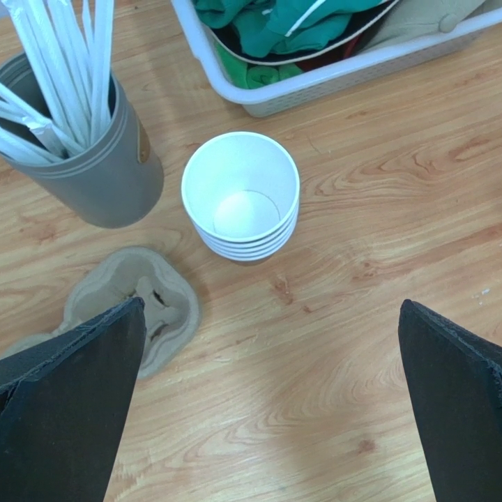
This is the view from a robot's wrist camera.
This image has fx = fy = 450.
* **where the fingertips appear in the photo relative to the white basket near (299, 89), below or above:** below
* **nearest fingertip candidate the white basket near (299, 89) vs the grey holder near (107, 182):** grey holder
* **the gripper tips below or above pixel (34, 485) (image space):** above
